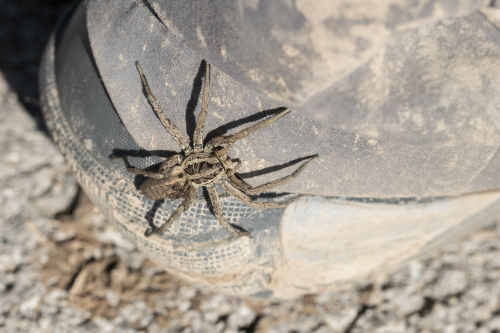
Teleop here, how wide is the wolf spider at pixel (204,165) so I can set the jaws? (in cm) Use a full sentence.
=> Width-wise, the wolf spider at pixel (204,165) comes in at 4.9 cm.
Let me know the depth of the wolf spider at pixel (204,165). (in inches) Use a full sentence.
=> The wolf spider at pixel (204,165) appears at a camera distance of 7.6 in.
